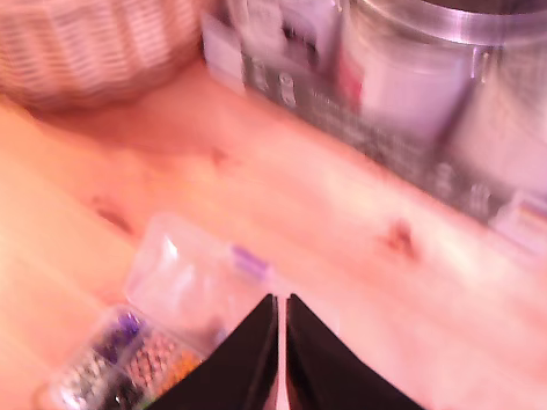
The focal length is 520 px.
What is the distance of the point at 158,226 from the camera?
0.376 meters

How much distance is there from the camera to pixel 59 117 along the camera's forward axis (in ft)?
1.388

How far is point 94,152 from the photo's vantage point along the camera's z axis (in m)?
0.408

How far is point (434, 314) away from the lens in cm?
35.0

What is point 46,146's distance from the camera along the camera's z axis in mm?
409

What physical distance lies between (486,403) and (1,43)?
15.27 inches

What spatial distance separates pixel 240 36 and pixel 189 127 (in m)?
0.083

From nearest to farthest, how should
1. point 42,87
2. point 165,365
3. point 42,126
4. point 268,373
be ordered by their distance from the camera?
point 268,373
point 165,365
point 42,87
point 42,126

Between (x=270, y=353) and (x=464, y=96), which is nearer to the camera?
(x=270, y=353)

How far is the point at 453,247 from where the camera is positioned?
374 mm

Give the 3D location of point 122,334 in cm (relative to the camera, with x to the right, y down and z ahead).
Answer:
(-9.4, 8.0, 32.8)

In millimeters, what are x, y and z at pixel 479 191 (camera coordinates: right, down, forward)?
(138, -9, 352)

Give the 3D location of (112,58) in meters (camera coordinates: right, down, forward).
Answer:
(-0.117, -0.107, 0.383)

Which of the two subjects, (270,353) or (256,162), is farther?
(256,162)

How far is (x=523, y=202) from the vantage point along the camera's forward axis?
1.106 ft

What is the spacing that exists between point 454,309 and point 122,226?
0.778 ft

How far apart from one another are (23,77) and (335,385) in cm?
37.0

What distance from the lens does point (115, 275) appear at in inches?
14.06

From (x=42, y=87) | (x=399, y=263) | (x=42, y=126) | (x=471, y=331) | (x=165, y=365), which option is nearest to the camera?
(x=165, y=365)

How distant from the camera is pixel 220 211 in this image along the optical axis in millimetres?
384

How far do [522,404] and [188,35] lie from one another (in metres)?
0.350

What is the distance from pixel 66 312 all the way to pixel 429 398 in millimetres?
236

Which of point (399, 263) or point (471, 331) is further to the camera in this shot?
point (399, 263)
